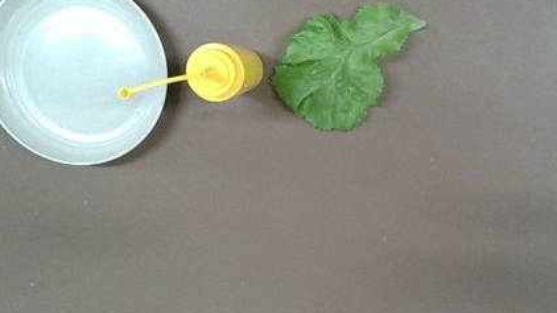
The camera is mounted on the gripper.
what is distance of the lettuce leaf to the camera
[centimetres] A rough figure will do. 54 centimetres
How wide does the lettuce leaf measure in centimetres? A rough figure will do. 10 centimetres
